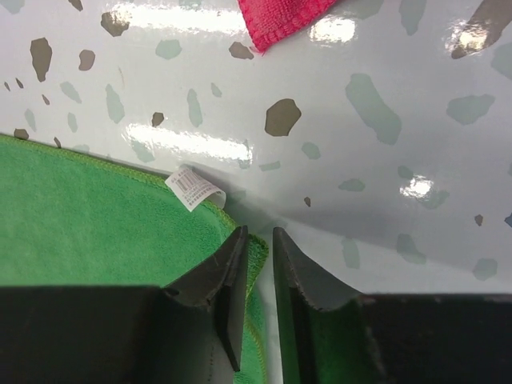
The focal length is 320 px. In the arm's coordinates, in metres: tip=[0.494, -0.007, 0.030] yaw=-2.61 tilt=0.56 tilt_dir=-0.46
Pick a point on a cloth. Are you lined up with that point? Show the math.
Cloth: at (273, 20)
Spot straight below the gripper: (271, 217)
Error right in the image ~ 0.004 m
Error up in the image ~ 0.089 m
Image right, in the arm's axes = (cos(yaw), sin(yaw)) = (cos(-2.61), sin(-2.61)) = (-0.862, -0.507)
Image up, in the arm's axes = (-sin(yaw), cos(yaw)) = (0.507, -0.862)
Move = error right * image right + error up * image up = 0.004 * (-0.862, -0.507) + 0.089 * (0.507, -0.862) = (0.042, -0.079) m
Target = tip + move = (0.494, -0.007) + (0.042, -0.079) = (0.536, -0.086) m
Length of the move = sqrt(0.042**2 + (-0.079)**2) = 0.089 m
Lined up (within 0.02 m)? 0.089 >= 0.02, so no
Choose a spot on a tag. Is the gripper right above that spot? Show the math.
Tag: at (190, 188)
Spot straight below the gripper: (271, 217)
Error right in the image ~ -0.042 m
Error up in the image ~ 0.014 m
Image right, in the arm's axes = (cos(yaw), sin(yaw)) = (cos(-2.61), sin(-2.61)) = (-0.862, -0.507)
Image up, in the arm's axes = (-sin(yaw), cos(yaw)) = (0.507, -0.862)
Move = error right * image right + error up * image up = -0.042 * (-0.862, -0.507) + 0.014 * (0.507, -0.862) = (0.043, 0.009) m
Target = tip + move = (0.494, -0.007) + (0.043, 0.009) = (0.537, 0.002) m
Length of the move = sqrt(0.043**2 + 0.009**2) = 0.044 m
Lined up (within 0.02 m)? 0.044 >= 0.02, so no
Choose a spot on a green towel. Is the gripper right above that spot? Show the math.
Green towel: at (88, 220)
Spot straight below the gripper: (271, 217)
Error right in the image ~ -0.132 m
Error up in the image ~ -0.025 m
Image right, in the arm's axes = (cos(yaw), sin(yaw)) = (cos(-2.61), sin(-2.61)) = (-0.862, -0.507)
Image up, in the arm's axes = (-sin(yaw), cos(yaw)) = (0.507, -0.862)
Move = error right * image right + error up * image up = -0.132 * (-0.862, -0.507) + (-0.025) * (0.507, -0.862) = (0.101, 0.088) m
Target = tip + move = (0.494, -0.007) + (0.101, 0.088) = (0.595, 0.081) m
Length of the move = sqrt(0.101**2 + 0.088**2) = 0.134 m
Lined up (within 0.02 m)? 0.134 >= 0.02, so no
